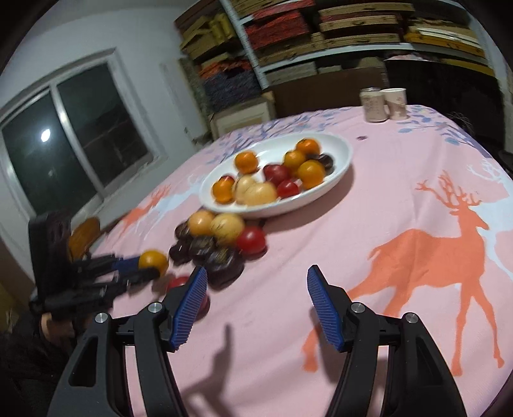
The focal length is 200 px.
If this photo were printed on thin paper and held up to a light, would the paper cup at (394, 96) look to the right or left of the rough tan round fruit at (227, 226) when seen from the back? left
If a horizontal line swept down the image from its top edge, which would it touch first, the dark fruit at (287, 189) or the paper cup at (394, 96)? the paper cup
If you cut the picture in two and binned the half with the paper cup at (394, 96), which half, right or left, did you bin? right
